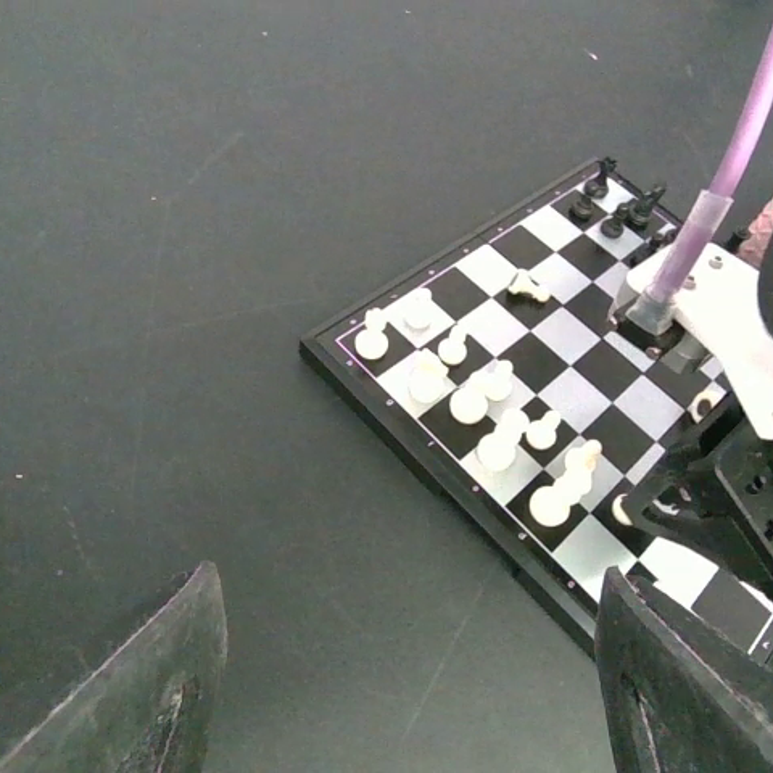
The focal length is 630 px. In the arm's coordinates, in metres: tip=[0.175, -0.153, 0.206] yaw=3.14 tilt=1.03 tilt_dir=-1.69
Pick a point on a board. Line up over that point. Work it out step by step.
Board: pixel (620, 398)
Going straight down, the gripper lands at: (329, 727)
Error right in the image: about 0.151 m
Error up in the image: about 0.167 m
Image right, in the arm's axes = (cos(yaw), sin(yaw)) = (cos(3.14), sin(3.14)) = (-1.000, 0.002)
Image up, in the arm's axes = (-sin(yaw), cos(yaw)) = (-0.002, -1.000)
Move = error right * image right + error up * image up = 0.151 * (-1.000, 0.002) + 0.167 * (-0.002, -1.000) = (-0.151, -0.167) m
New position = tip + move = (0.175, -0.153) + (-0.151, -0.167) = (0.024, -0.320) m
Distance to move = sqrt((-0.151)^2 + (-0.167)^2) = 0.225 m
Lined up before the move (within 0.02 m)? 0.225 >= 0.02, so no
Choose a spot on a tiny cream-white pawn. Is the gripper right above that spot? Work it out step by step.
Tiny cream-white pawn: pixel (369, 342)
Going straight down, the gripper lands at: (329, 727)
Error right in the image: about 0.006 m
Error up in the image: about 0.183 m
Image right, in the arm's axes = (cos(yaw), sin(yaw)) = (cos(3.14), sin(3.14)) = (-1.000, 0.002)
Image up, in the arm's axes = (-sin(yaw), cos(yaw)) = (-0.002, -1.000)
Move = error right * image right + error up * image up = 0.006 * (-1.000, 0.002) + 0.183 * (-0.002, -1.000) = (-0.006, -0.183) m
New position = tip + move = (0.175, -0.153) + (-0.006, -0.183) = (0.169, -0.336) m
Distance to move = sqrt((-0.006)^2 + (-0.183)^2) = 0.183 m
Lined up (within 0.02 m)? 0.183 >= 0.02, so no
